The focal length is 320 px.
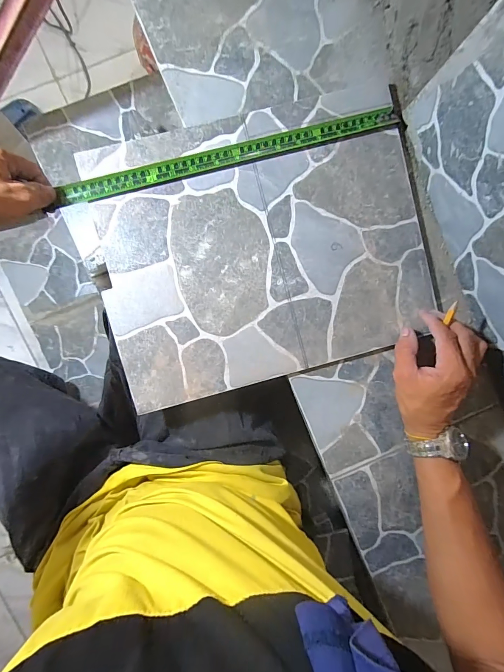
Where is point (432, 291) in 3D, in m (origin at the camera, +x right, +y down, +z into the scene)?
(0.233, -0.057, 0.418)

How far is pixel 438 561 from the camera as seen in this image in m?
0.358

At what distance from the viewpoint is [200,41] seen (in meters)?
0.385

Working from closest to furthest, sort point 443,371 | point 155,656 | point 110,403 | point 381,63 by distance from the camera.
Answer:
point 155,656, point 443,371, point 381,63, point 110,403

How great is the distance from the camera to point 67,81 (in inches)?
35.66

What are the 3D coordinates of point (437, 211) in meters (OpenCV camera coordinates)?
(0.234, -0.158, 0.409)

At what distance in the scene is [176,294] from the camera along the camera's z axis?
0.392 meters

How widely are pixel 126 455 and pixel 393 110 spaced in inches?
21.39

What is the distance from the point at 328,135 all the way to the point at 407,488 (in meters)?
0.466

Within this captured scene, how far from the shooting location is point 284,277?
401 mm

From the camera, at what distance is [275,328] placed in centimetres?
40.5

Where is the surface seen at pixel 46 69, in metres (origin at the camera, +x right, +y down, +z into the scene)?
(-0.574, -0.742, 0.903)

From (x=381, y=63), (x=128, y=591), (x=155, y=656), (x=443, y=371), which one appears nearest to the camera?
(x=155, y=656)

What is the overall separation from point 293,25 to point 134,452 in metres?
0.567

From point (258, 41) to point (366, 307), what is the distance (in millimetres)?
348

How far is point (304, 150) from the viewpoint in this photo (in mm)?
393

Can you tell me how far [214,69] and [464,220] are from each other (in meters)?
0.347

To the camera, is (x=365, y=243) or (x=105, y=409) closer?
(x=365, y=243)

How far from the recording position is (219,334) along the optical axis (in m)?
0.400

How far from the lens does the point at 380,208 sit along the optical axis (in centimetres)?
40.4

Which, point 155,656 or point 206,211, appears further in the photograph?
point 206,211

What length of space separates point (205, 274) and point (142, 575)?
0.301 m

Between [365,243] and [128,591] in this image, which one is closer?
[128,591]
